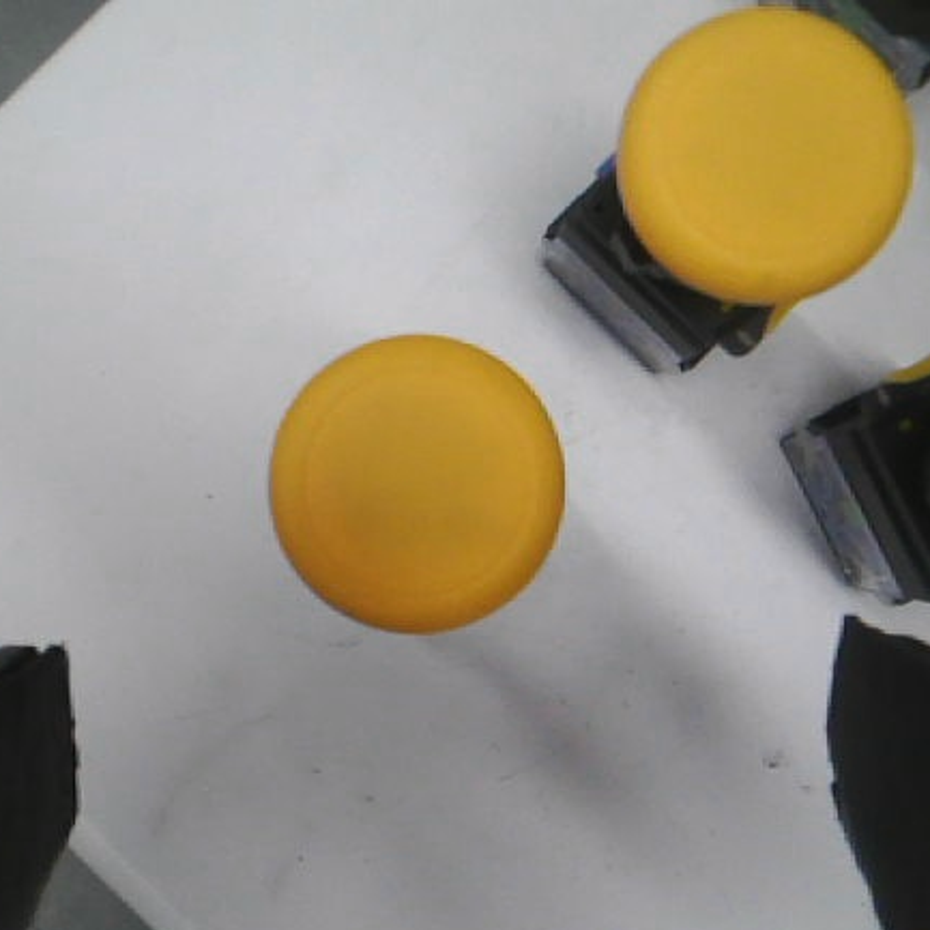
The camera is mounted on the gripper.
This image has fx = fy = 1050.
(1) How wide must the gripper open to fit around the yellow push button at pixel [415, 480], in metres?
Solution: 0.038 metres or so.
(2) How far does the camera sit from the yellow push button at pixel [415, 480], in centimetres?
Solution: It's roughly 13.5 centimetres from the lens.
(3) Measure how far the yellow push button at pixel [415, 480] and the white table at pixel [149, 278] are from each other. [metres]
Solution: It comes to 0.098 metres.
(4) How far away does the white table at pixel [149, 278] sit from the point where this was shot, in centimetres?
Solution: 20.7 centimetres, roughly.
